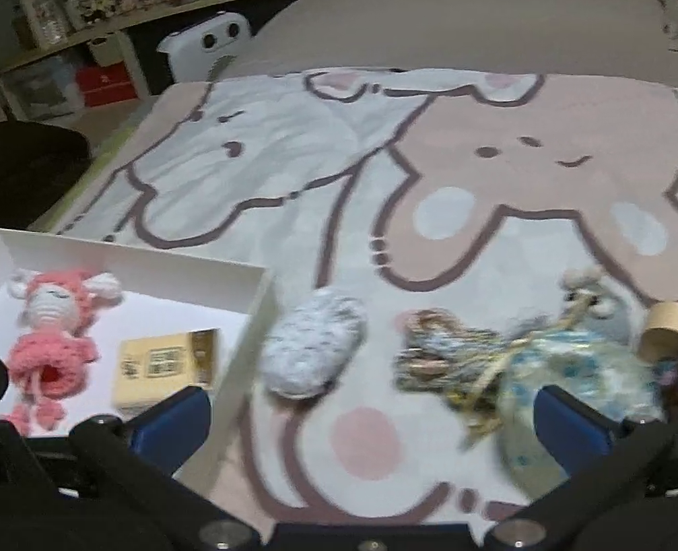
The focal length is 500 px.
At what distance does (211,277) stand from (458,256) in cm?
18.4

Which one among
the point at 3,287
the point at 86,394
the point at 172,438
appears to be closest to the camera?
the point at 172,438

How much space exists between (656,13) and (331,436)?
891 mm

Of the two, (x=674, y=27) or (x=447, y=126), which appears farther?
(x=674, y=27)

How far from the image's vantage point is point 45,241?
1.315 ft

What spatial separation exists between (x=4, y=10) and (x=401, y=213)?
8.336 feet

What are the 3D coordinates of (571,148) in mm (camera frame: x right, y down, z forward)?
(224, -123, 439)

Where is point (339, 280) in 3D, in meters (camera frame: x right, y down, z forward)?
(0.000, 0.004, 0.379)

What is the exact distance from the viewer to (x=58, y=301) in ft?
1.106

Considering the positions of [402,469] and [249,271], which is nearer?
[402,469]

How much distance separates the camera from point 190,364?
307mm

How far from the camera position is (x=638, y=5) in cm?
69.9

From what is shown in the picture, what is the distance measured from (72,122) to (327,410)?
155.1 cm

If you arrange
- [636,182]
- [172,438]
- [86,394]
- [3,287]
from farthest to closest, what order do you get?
1. [3,287]
2. [636,182]
3. [86,394]
4. [172,438]

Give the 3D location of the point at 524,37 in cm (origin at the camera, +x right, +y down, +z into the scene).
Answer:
(27.4, -35.9, 65.7)

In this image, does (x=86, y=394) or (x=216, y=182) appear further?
(x=216, y=182)

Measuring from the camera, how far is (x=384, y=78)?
587 mm

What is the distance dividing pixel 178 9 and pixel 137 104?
33.9 cm

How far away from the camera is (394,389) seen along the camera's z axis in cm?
30.5

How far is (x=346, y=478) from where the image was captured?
26.6cm

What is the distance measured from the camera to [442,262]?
1.222ft

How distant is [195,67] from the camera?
1.048m

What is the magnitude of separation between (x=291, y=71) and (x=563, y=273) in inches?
19.87
